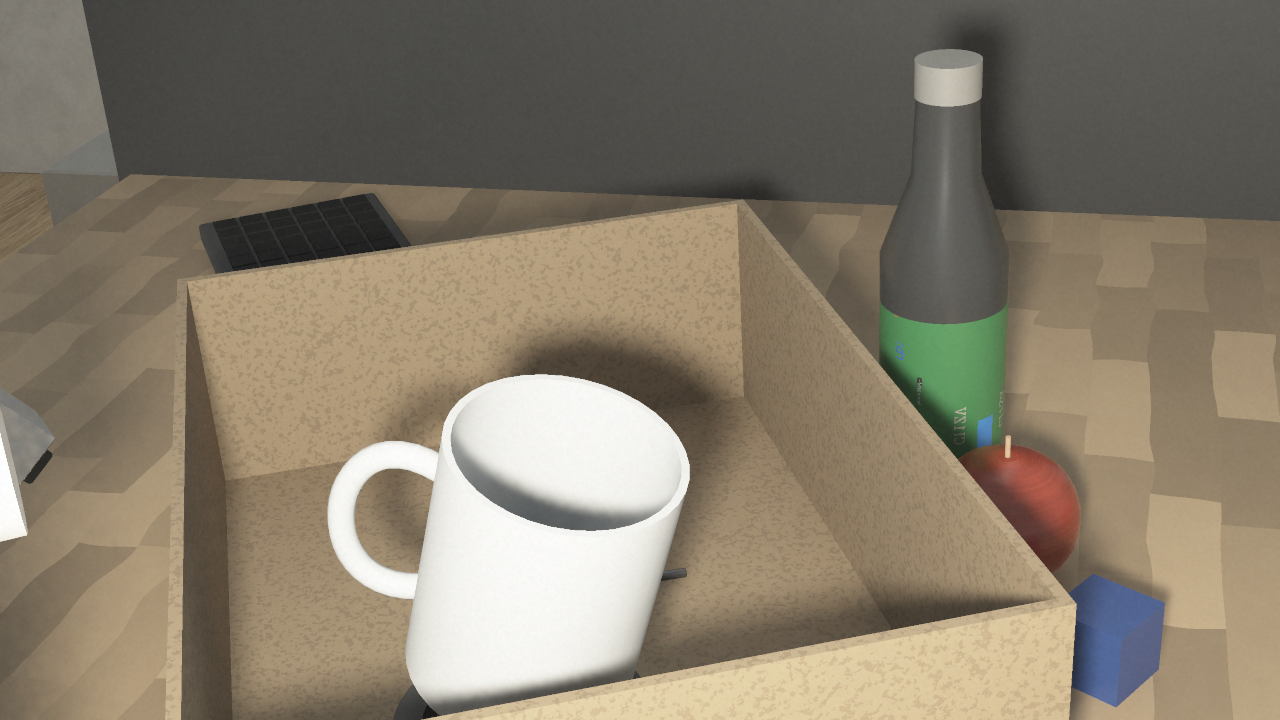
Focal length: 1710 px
<question>camera to the mug at (514, 572) distance pls</question>
<answer>57.7 centimeters</answer>
<question>camera to the bottle at (947, 265) distance pls</question>
<answer>77.4 centimeters</answer>
<question>camera to the block at (1114, 639) distance pls</question>
<answer>69.9 centimeters</answer>
<question>camera to point (283, 586) distance pls</question>
<answer>82.5 centimeters</answer>
<question>camera to point (397, 242) distance pls</question>
<answer>117.4 centimeters</answer>
<question>camera to point (805, 673) distance pls</question>
<answer>56.1 centimeters</answer>
